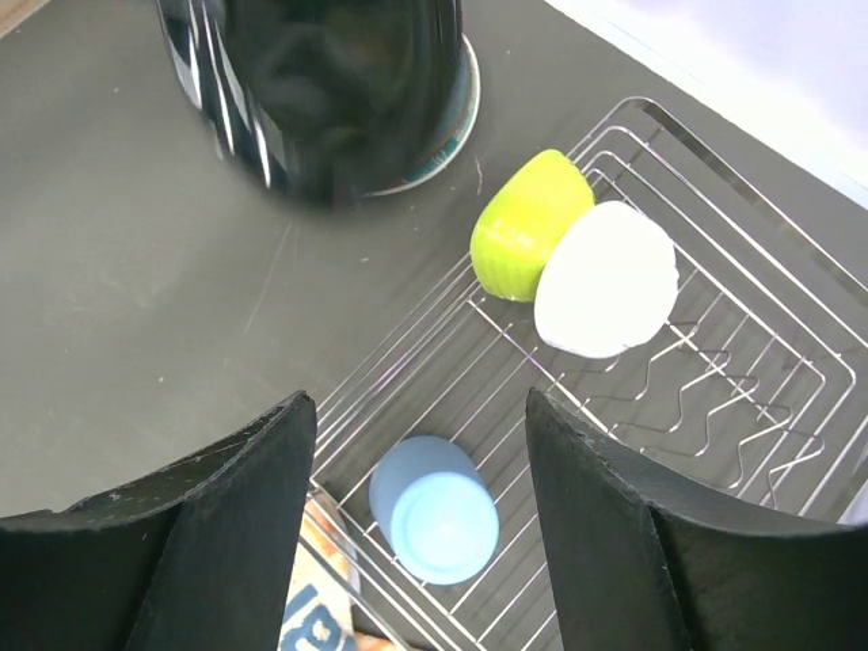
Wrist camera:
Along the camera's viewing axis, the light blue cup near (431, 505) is 11.5 inches out.
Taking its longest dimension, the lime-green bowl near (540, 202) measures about 4.1 inches.
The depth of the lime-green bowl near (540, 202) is 13.3 inches.
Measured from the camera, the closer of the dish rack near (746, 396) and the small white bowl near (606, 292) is the small white bowl.
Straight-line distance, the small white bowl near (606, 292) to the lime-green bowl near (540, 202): 2.8 inches.
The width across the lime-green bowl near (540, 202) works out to 2.0 inches.
